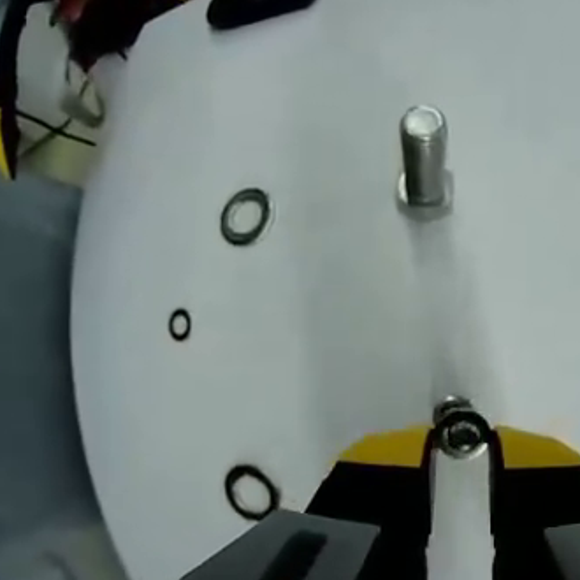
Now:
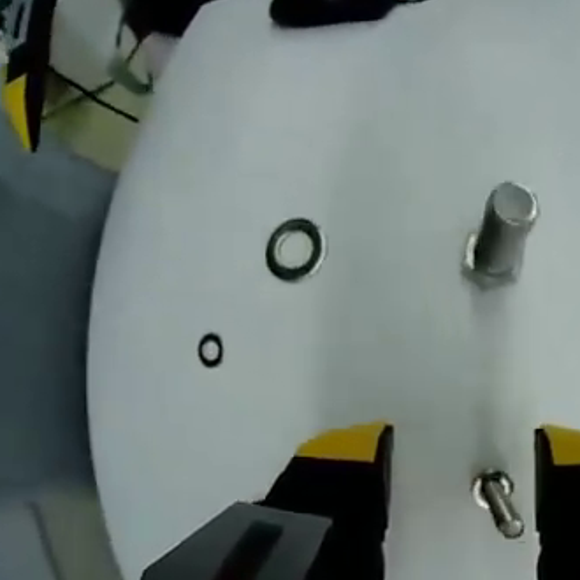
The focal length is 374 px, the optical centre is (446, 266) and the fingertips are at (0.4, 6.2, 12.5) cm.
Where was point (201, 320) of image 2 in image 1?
[169, 298]
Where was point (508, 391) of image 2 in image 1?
[457, 319]
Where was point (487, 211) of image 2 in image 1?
[402, 138]
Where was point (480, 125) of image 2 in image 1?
[405, 82]
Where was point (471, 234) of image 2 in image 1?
[401, 172]
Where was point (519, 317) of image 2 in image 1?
[458, 244]
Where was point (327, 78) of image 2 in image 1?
[264, 66]
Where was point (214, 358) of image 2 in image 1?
[183, 332]
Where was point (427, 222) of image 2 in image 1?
[362, 174]
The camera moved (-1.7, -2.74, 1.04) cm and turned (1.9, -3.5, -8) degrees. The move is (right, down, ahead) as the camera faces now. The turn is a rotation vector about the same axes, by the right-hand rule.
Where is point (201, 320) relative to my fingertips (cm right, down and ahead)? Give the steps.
Same point in image 1: (169, 298)
Lens distortion: too large to triangulate
Estimated depth ≈ 17.5 cm
Right of the camera ≈ -13.7 cm
Down from the camera ≈ 3.0 cm
From the fingertips = (right, down, depth) - fingertips = (-13.7, 3.0, 17.5) - (0.4, 6.2, 12.5) = (-14.1, -3.2, 5.0) cm
Between the fingers? no
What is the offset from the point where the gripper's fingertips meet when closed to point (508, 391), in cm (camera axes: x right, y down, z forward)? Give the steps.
Same point in image 1: (457, 319)
Lens distortion: too large to triangulate
Estimated depth ≈ 17.1 cm
Right of the camera ≈ 3.0 cm
Down from the camera ≈ 6.0 cm
From the fingertips = (right, down, depth) - fingertips = (3.0, 6.0, 17.1) - (0.4, 6.2, 12.5) = (2.6, -0.2, 4.6) cm
Between the fingers? no
